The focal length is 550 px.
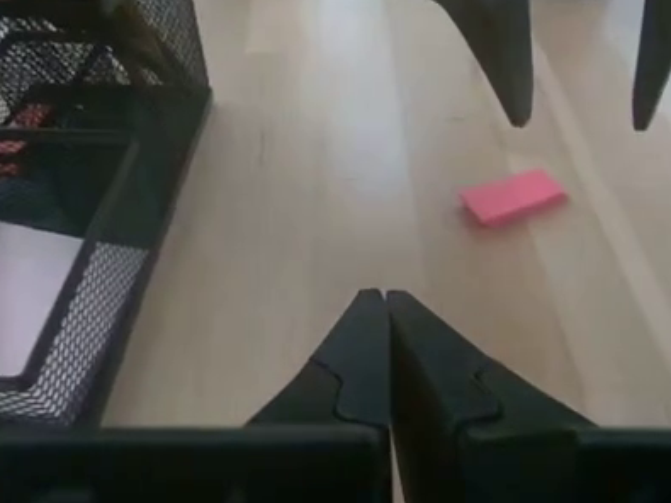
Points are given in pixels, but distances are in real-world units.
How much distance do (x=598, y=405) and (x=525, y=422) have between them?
147 mm

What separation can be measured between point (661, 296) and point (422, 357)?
0.599 feet

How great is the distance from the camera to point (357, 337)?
87 mm

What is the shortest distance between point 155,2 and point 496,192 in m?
0.170

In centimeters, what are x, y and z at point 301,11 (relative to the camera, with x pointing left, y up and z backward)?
(2.4, 16.9, -38.6)

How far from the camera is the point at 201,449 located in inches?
1.38

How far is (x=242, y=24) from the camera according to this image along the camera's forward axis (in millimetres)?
374

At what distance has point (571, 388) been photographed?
19.3 centimetres

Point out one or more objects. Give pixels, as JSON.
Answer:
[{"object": "black mesh organizer", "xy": [43, 225]}]

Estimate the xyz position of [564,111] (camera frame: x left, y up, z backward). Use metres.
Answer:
(-0.126, 0.077, -0.305)

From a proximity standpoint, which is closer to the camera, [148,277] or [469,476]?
[469,476]

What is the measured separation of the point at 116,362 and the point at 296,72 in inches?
8.20

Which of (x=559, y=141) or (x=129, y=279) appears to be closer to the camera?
(x=129, y=279)

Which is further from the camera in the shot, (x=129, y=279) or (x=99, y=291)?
(x=129, y=279)

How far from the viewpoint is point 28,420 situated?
0.166m

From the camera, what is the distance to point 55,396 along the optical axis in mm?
161

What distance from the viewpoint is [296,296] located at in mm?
221

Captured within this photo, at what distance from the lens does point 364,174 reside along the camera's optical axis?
27.1cm
